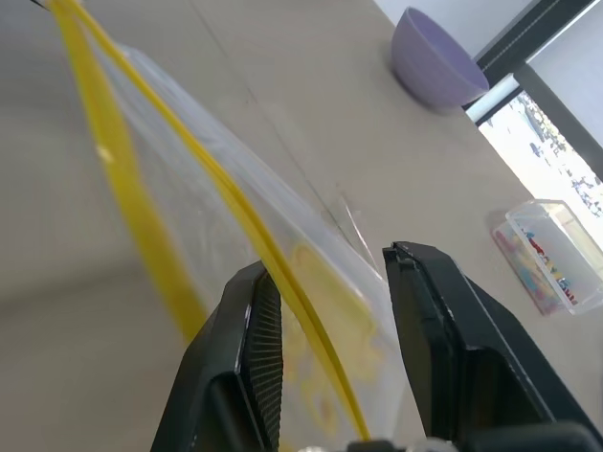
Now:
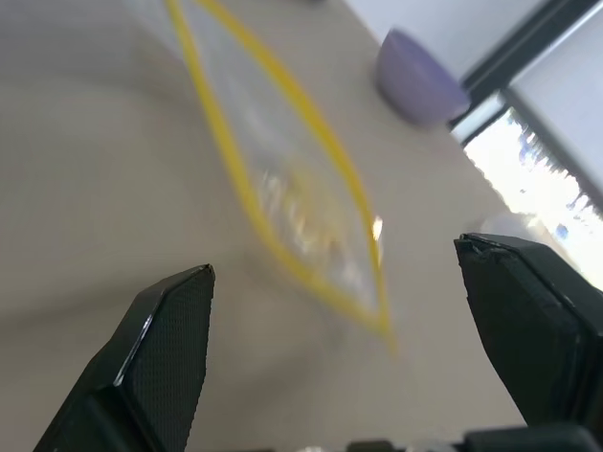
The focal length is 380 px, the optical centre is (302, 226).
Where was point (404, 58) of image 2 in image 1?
[421, 40]
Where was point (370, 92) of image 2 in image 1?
[386, 76]
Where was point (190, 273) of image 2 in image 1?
on the gripper
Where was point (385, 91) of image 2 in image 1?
[400, 75]
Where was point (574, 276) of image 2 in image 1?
on the gripper
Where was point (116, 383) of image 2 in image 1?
on the gripper
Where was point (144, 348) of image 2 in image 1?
on the gripper
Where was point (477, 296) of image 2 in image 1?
on the gripper
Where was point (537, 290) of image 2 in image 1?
on the gripper
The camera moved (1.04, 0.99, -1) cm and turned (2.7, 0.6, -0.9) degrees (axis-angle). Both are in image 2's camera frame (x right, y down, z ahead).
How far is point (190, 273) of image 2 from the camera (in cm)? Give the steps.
Match in image 1: it moves with the camera, so can't triangulate
Estimated depth ≈ 9.1 cm
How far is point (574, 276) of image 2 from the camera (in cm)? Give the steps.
Match in image 1: it moves with the camera, so can't triangulate
Estimated depth ≈ 6.5 cm
